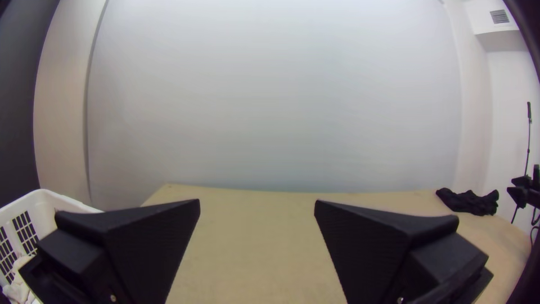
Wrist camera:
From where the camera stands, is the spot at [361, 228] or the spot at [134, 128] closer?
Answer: spot at [361, 228]
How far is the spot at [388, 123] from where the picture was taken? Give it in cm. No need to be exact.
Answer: 60
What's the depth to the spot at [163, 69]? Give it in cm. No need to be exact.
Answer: 51
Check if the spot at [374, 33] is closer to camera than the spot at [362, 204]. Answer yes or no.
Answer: No
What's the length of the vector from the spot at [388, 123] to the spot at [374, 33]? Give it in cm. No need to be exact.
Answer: 35
